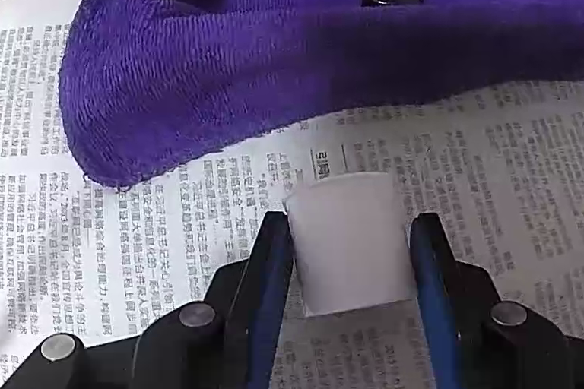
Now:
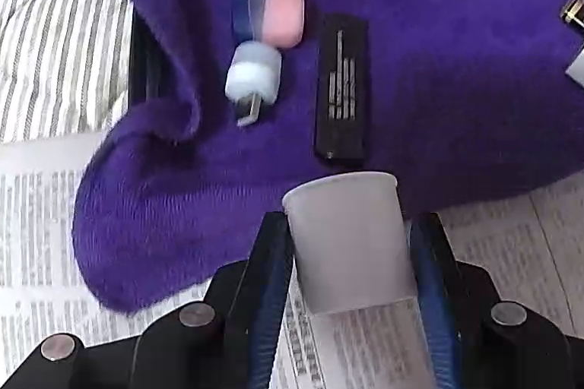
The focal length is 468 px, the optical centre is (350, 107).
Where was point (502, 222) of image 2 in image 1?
[568, 106]
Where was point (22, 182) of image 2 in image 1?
[8, 38]
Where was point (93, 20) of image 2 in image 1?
out of view
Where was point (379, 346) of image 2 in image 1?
hidden
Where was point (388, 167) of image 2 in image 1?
[445, 29]
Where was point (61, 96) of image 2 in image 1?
out of view
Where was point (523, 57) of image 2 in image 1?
out of view
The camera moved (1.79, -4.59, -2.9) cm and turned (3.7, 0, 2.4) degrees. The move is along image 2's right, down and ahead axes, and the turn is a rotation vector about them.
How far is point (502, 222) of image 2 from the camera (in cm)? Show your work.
Match in image 1: (568, 106)
Lens distortion: too large to triangulate
Depth: about 20.2 cm
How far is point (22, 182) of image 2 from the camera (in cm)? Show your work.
Match in image 1: (8, 38)
Lens distortion: too large to triangulate
Depth: about 17.4 cm
